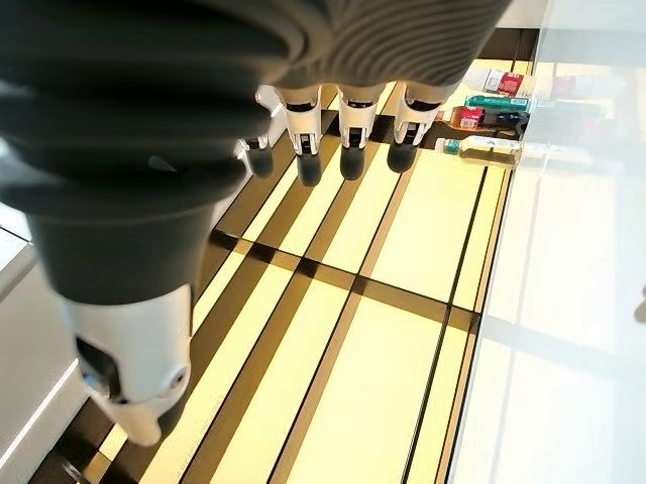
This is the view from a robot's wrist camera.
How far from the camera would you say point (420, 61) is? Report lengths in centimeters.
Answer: 7.8 cm
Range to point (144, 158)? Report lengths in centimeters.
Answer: 5.4 cm
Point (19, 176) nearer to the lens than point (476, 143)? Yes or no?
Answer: Yes
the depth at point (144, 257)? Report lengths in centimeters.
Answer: 6.0 cm
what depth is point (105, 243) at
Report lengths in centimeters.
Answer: 5.7 cm
